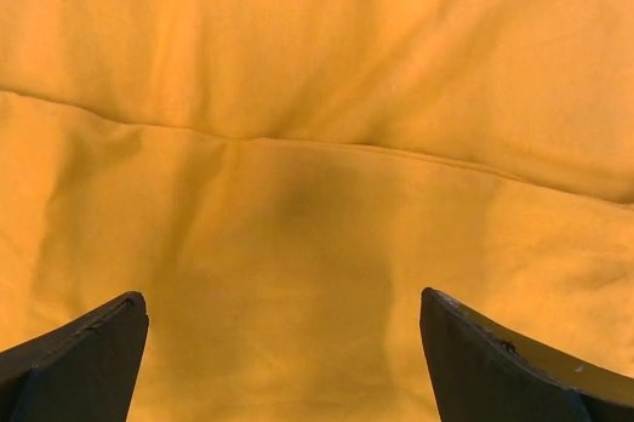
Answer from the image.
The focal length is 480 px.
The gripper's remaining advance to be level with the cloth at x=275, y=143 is 52 mm.
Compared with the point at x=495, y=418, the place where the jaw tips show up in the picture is higher.
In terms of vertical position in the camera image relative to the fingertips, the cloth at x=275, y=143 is further up.
